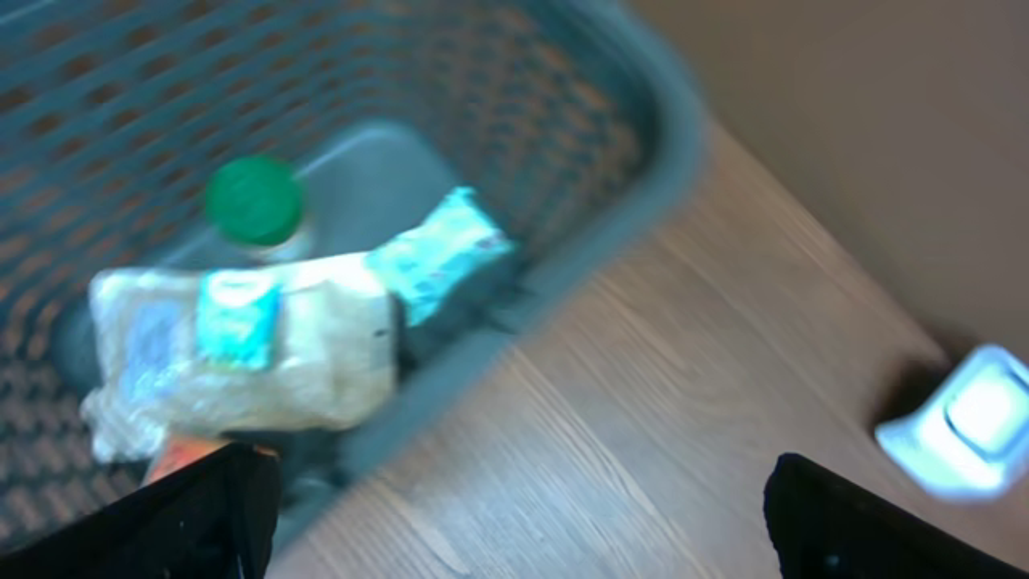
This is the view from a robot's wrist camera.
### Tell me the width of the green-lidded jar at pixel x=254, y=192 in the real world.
Around 6.6cm

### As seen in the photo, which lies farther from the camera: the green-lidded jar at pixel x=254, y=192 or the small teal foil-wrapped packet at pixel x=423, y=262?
The small teal foil-wrapped packet

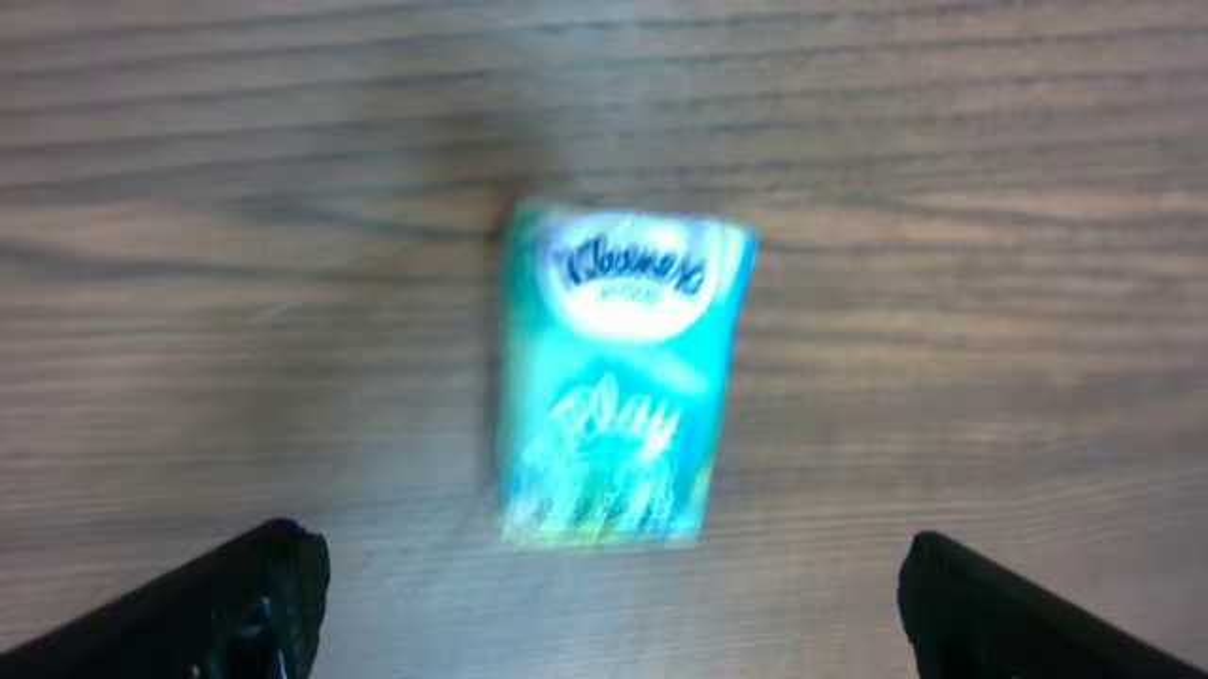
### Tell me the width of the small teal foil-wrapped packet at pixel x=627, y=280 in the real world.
Around 4.8cm

